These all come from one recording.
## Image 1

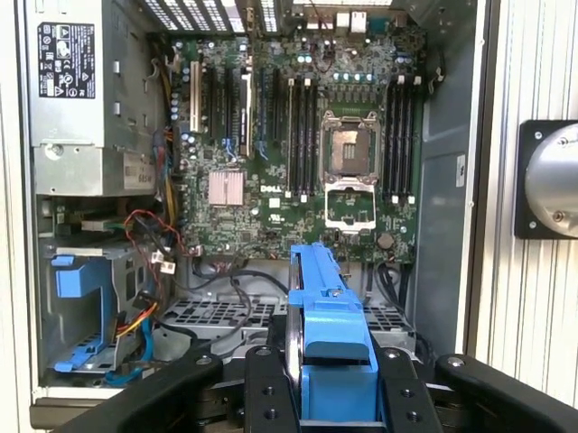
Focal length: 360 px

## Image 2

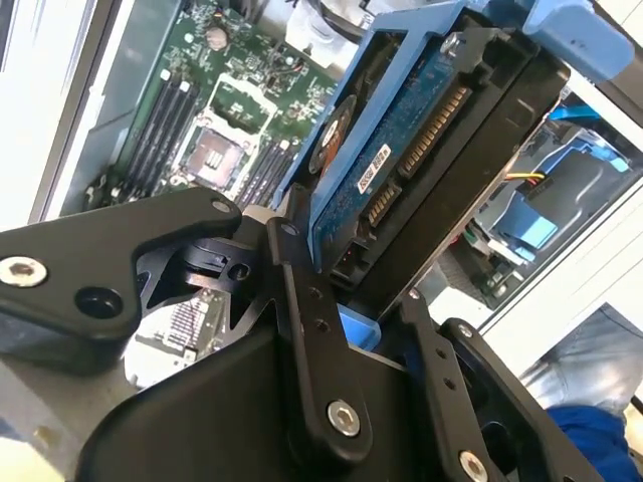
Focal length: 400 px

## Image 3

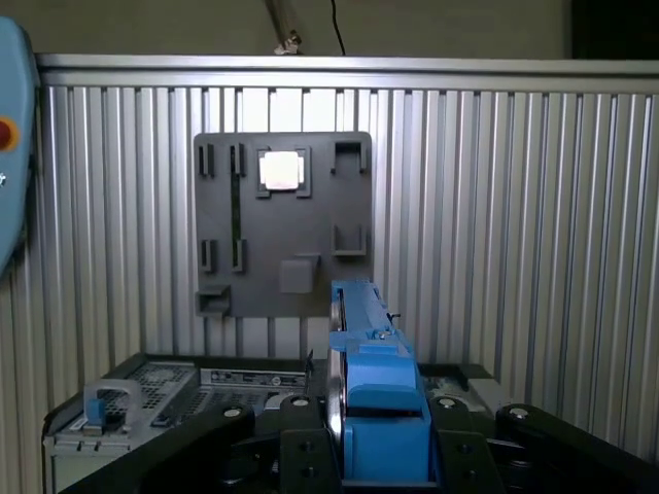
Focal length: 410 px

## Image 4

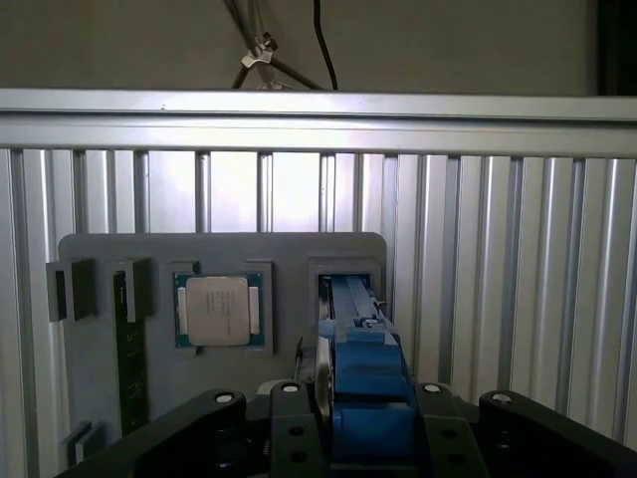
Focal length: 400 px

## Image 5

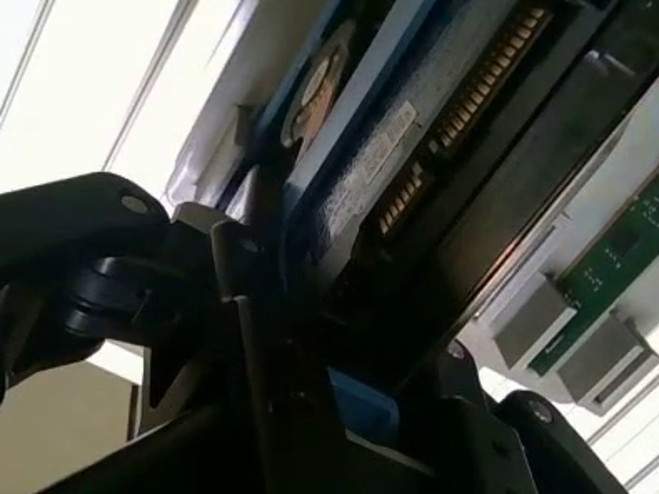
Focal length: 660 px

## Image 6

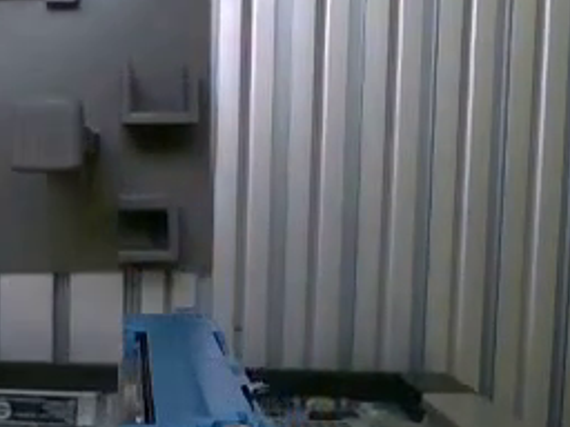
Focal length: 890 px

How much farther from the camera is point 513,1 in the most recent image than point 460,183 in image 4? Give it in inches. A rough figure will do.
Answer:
10
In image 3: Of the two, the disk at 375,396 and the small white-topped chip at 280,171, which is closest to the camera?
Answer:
disk
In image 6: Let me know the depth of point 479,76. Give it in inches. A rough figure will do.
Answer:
20
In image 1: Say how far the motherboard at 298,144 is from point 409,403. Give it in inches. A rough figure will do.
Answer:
16
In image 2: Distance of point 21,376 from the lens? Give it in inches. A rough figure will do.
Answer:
2
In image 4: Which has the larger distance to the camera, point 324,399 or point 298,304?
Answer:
point 298,304
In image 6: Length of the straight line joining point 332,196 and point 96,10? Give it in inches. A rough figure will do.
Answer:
6
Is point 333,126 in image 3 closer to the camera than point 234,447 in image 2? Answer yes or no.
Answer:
No
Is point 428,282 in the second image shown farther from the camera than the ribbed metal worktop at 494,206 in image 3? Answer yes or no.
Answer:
No
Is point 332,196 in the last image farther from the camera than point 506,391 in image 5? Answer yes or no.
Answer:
Yes
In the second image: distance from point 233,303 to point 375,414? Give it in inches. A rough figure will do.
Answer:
2
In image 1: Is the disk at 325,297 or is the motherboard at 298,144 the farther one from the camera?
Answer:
motherboard
